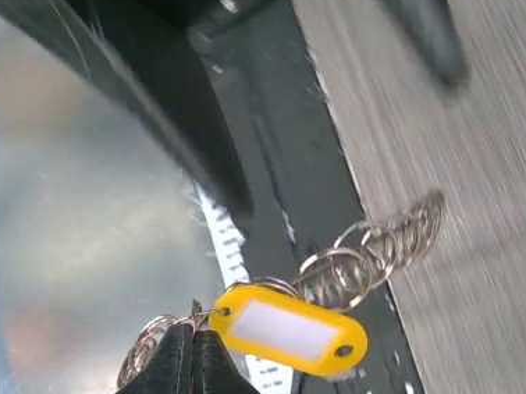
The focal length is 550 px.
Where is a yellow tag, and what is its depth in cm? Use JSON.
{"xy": [258, 320], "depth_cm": 15.1}
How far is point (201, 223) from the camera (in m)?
0.468
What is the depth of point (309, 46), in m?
0.415
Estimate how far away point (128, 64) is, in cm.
15.3
